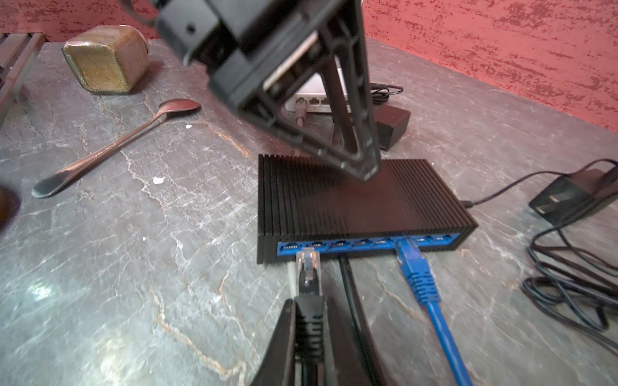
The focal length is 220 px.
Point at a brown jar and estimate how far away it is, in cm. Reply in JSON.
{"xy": [105, 60], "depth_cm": 24.0}
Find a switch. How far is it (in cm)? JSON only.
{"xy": [351, 200], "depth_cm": 14.1}
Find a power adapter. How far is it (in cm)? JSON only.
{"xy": [562, 197], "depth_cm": 17.4}
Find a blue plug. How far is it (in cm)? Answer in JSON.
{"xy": [413, 263], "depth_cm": 12.5}
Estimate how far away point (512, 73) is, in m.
0.429
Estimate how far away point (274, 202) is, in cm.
13.2
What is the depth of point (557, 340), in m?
0.123
